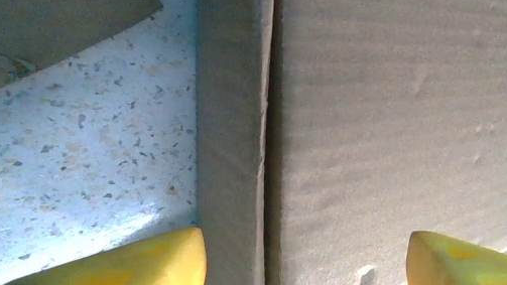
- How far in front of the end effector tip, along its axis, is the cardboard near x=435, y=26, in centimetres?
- 7.9 cm
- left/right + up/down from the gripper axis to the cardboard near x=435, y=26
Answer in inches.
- right: 1.9 in; up: 1.3 in
